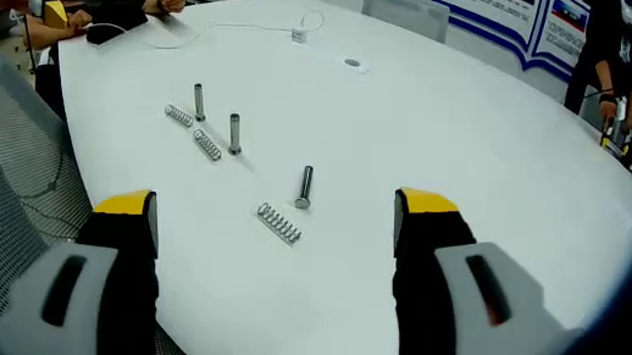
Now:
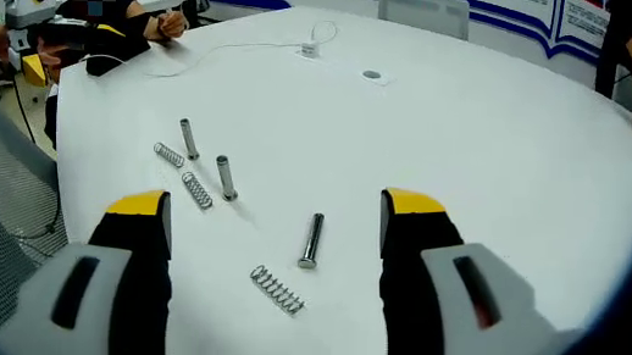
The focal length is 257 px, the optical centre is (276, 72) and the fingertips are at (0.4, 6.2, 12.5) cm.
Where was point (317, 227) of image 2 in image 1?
[309, 177]
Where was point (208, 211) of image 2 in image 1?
[216, 162]
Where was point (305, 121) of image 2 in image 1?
[296, 96]
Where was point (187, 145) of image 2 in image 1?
[196, 108]
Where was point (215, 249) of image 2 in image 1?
[224, 192]
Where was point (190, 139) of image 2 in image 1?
[201, 103]
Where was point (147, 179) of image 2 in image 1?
[158, 139]
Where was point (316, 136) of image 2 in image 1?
[306, 109]
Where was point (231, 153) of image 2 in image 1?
[240, 111]
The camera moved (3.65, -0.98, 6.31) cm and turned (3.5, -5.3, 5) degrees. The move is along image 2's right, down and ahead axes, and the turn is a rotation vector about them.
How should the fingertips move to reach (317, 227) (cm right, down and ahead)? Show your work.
Match in image 1: (309, 177)
Lens distortion: too large to triangulate
Depth by eye ≈ 20.5 cm
Right of the camera ≈ 3.8 cm
Down from the camera ≈ 14.4 cm
Offset = (right, down, depth) − fingertips = (3.8, 14.4, 20.5) − (0.4, 6.2, 12.5) = (3.4, 8.2, 8.0) cm
Is that point where the fingertips would close? no
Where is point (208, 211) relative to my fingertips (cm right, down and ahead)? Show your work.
Match in image 1: (216, 162)
Lens distortion: too large to triangulate
Depth by eye ≈ 23.4 cm
Right of the camera ≈ -7.2 cm
Down from the camera ≈ 14.5 cm
Offset = (right, down, depth) − fingertips = (-7.2, 14.5, 23.4) − (0.4, 6.2, 12.5) = (-7.6, 8.3, 10.9) cm
Is that point where the fingertips would close? no
